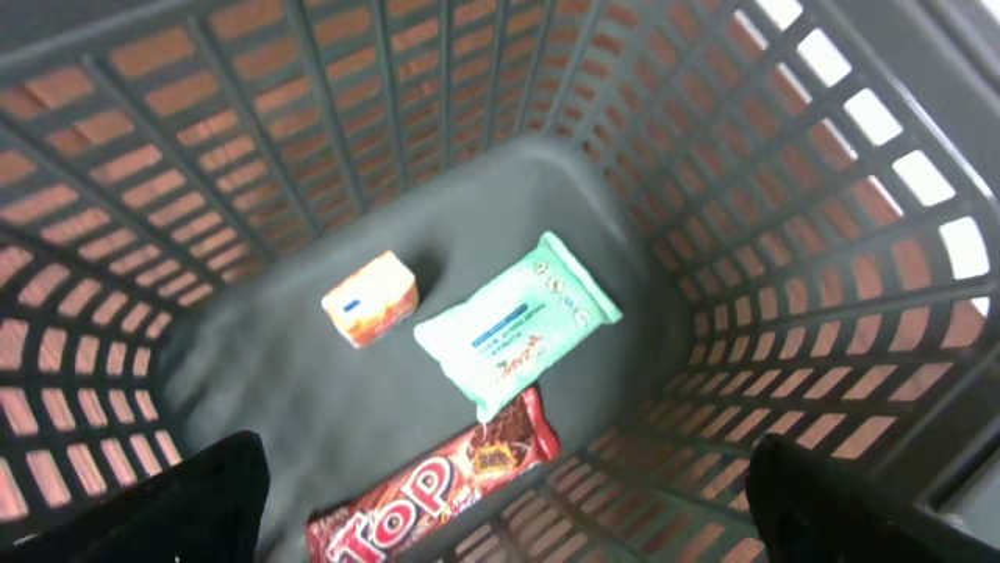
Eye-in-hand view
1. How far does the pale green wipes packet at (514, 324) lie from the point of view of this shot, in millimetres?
361 mm.
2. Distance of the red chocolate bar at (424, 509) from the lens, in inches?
12.9 in.
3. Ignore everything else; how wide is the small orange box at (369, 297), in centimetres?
5.6 cm.
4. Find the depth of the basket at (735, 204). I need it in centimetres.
30.9 cm.
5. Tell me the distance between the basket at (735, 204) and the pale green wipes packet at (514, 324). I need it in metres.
0.163 m.
